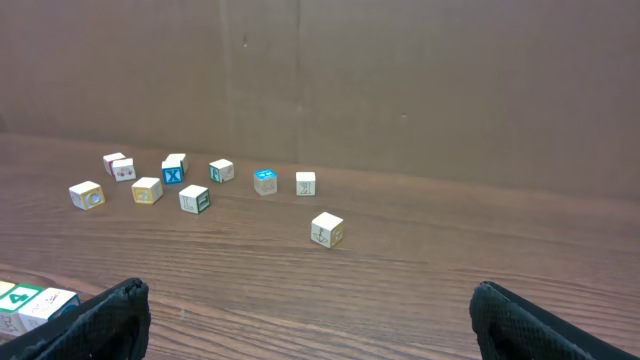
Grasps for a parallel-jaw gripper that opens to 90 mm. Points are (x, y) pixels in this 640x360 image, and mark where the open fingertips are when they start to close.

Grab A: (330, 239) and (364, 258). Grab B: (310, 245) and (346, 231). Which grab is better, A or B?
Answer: B

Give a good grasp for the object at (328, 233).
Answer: [[310, 251], [345, 225]]

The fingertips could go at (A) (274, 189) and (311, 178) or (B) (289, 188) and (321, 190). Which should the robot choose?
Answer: B

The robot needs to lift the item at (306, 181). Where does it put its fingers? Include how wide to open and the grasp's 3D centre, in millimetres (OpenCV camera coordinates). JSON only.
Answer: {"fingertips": [[290, 190], [320, 190]], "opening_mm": 49, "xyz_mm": [-19, 19, 532]}

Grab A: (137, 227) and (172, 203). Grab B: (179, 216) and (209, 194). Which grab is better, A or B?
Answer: B

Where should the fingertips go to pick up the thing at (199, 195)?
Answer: [[173, 208], [217, 201]]

